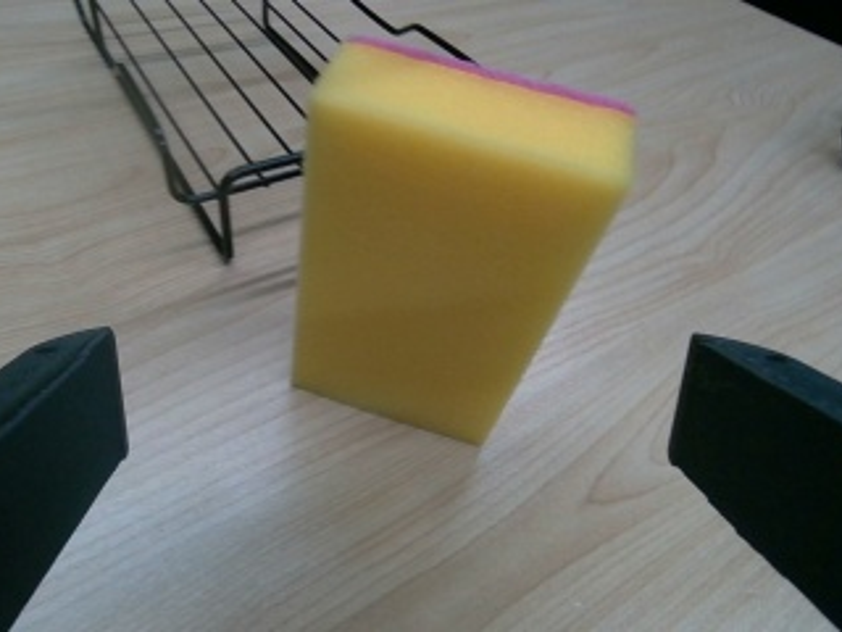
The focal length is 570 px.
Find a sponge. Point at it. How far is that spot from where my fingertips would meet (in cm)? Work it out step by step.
Where the fingertips would meet: at (388, 354), depth ≈ 11.4 cm
Sponge: at (459, 238), depth ≈ 13.3 cm
Forward = object depth - fingertip depth = 13.3 - 11.4 = 1.9 cm
Right of the fingertips ≈ 1.8 cm
Down from the fingertips ≈ -2.6 cm
Straight-line distance = √(forward² + right² + down²) = √(1.9² + 1.8² + (-2.6)²) = 3.7 cm
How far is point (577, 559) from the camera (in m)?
0.172
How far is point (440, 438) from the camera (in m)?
0.194
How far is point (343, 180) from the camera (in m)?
0.131
